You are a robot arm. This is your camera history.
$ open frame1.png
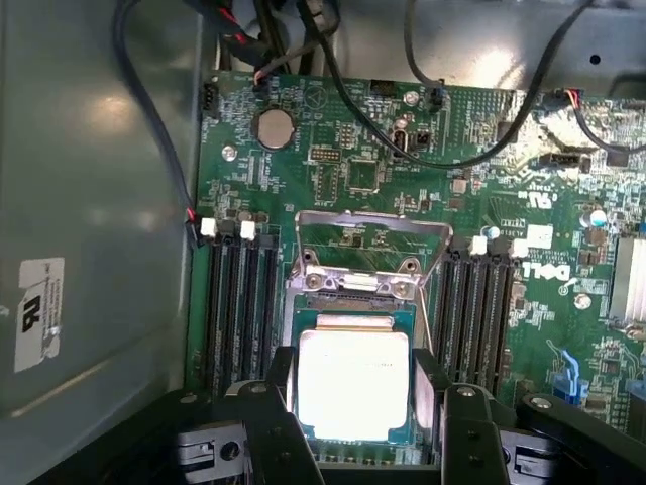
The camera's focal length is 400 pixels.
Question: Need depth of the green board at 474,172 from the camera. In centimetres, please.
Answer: 21.1

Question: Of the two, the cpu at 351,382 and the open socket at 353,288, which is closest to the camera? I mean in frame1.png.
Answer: cpu

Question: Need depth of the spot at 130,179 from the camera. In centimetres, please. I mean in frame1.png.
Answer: 15.4

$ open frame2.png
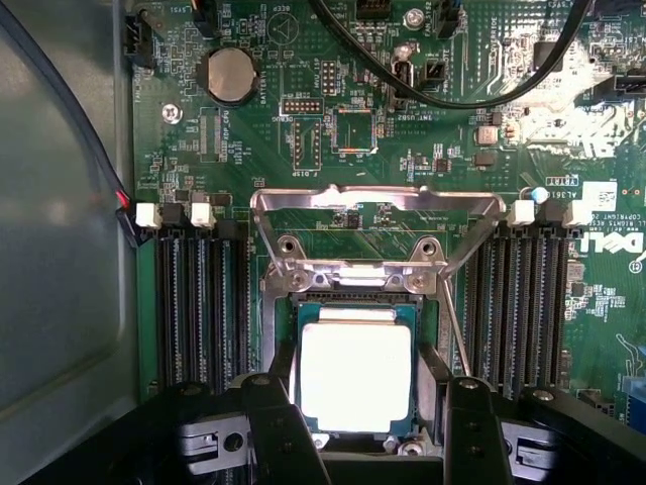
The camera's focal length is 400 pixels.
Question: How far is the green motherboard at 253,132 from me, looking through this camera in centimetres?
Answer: 15.8

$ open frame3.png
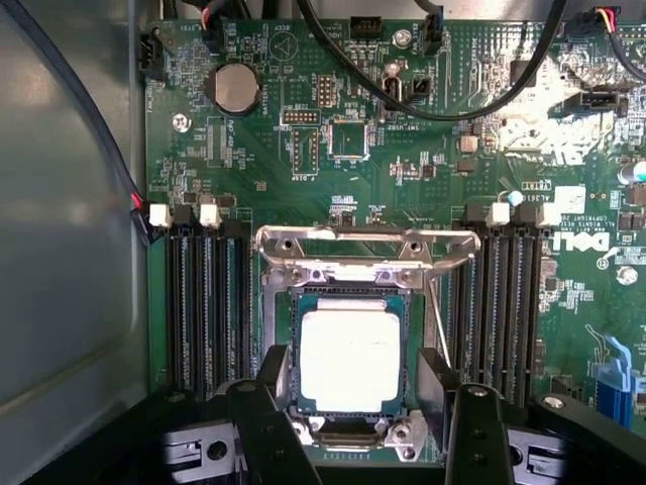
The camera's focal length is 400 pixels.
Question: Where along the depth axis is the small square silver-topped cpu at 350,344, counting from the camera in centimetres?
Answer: 17.0

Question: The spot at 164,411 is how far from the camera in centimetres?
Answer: 9.4

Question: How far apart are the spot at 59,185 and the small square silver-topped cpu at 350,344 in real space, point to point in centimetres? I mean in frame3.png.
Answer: 12.2

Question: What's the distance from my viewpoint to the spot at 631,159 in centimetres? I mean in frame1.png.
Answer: 20.6

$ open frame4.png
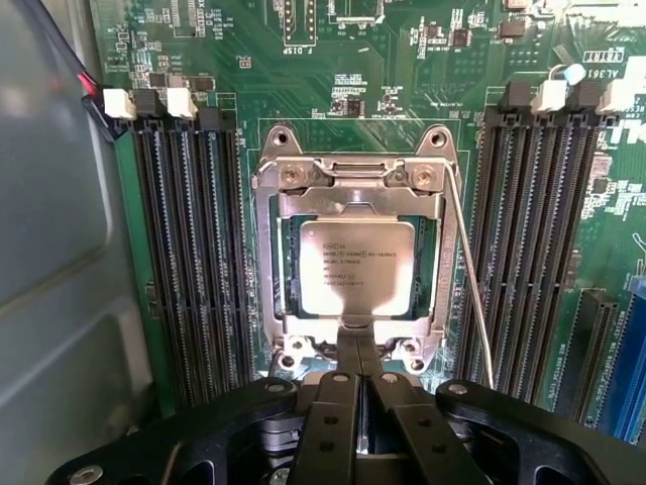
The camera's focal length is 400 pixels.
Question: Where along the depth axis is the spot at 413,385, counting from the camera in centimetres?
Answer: 11.0

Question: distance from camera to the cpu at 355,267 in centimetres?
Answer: 15.1

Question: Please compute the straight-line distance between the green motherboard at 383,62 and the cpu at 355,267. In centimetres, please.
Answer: 7.3

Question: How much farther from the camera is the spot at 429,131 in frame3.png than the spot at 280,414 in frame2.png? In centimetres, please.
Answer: 8.4

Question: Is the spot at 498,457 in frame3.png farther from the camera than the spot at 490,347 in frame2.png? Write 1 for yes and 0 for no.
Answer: 0

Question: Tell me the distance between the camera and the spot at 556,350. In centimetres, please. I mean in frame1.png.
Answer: 21.4

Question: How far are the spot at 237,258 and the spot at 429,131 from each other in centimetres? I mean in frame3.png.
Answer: 10.0

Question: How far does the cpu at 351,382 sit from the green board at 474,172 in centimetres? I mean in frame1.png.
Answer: 13.3

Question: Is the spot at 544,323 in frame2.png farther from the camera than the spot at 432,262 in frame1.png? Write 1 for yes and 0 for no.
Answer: 0

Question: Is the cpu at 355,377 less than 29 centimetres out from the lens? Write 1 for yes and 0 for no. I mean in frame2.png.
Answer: 1

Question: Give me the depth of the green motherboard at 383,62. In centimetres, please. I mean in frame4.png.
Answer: 13.4

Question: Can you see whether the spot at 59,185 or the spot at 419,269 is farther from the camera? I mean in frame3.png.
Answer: spot at 419,269

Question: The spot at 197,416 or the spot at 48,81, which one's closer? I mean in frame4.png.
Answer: spot at 197,416

